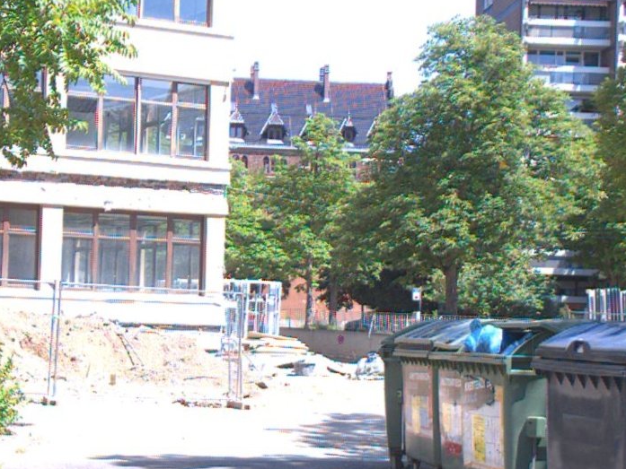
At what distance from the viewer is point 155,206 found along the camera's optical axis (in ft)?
153

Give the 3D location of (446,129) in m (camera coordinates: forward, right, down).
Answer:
(57.84, 5.17, -3.88)

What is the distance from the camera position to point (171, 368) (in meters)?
34.4

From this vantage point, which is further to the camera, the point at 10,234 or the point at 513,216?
the point at 513,216

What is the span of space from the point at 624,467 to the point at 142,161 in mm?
39162

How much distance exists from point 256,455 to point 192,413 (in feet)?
25.4

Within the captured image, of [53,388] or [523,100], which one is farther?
[523,100]

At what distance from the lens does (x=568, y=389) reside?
8649 mm

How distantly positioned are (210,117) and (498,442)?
126 ft

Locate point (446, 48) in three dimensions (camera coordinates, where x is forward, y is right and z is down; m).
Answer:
(57.60, 5.12, -6.87)

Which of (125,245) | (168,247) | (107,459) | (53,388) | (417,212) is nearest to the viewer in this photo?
(107,459)

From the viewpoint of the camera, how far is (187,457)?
53.6 feet

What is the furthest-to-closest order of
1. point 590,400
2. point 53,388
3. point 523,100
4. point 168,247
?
point 523,100 → point 168,247 → point 53,388 → point 590,400

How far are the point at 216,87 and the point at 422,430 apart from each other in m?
35.8

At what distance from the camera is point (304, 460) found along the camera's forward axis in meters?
16.8

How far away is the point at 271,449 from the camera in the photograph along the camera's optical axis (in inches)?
709

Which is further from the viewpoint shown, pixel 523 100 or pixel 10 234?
pixel 523 100

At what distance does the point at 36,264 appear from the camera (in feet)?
146

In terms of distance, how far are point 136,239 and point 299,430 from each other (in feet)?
83.7

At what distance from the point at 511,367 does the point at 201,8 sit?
4105 centimetres

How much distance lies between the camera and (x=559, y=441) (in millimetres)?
8893

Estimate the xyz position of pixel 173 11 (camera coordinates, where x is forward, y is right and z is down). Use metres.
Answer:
(47.12, -4.52, -6.91)

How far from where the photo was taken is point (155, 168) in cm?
4656
